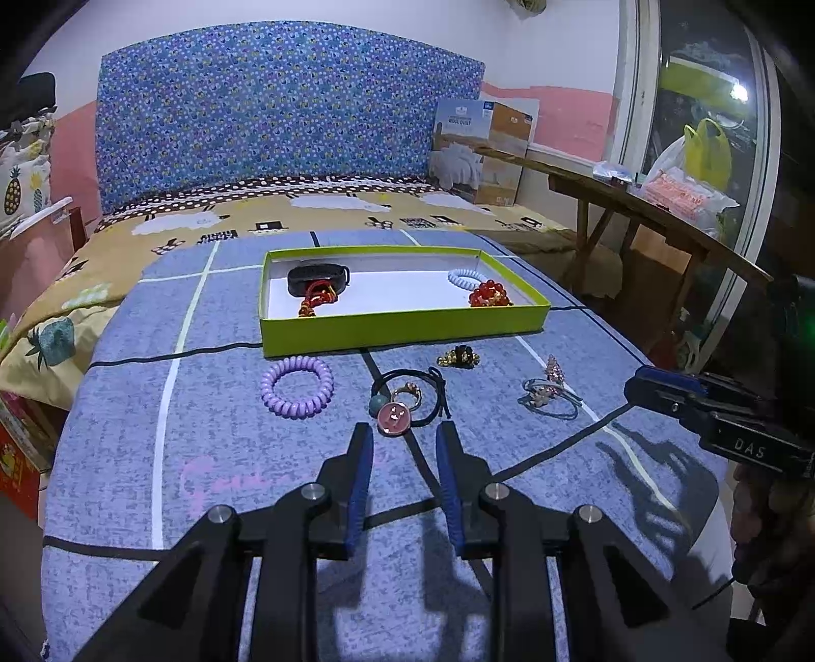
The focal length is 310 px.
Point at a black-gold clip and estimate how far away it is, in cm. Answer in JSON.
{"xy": [458, 356], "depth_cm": 25.1}
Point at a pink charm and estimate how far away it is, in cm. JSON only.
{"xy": [393, 419], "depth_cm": 19.0}
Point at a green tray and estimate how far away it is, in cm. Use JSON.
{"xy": [402, 331], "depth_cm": 25.5}
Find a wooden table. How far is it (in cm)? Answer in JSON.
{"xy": [636, 203], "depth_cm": 39.4}
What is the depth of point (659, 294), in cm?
96.1
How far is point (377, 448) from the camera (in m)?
0.179
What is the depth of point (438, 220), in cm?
92.3
